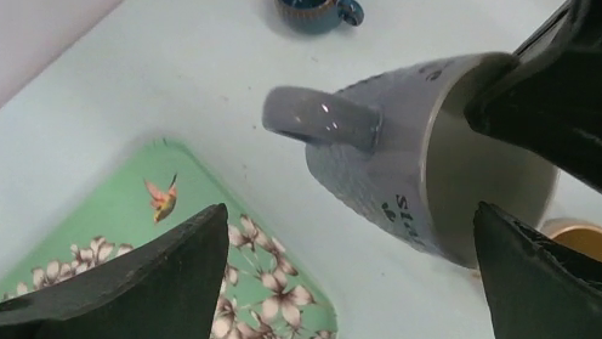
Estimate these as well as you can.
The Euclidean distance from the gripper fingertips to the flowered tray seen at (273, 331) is 38.4 centimeters.
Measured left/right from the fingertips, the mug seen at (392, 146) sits 1.2 centimeters right.
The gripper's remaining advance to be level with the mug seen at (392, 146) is 1.2 centimeters.
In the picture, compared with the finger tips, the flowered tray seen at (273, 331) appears lower.
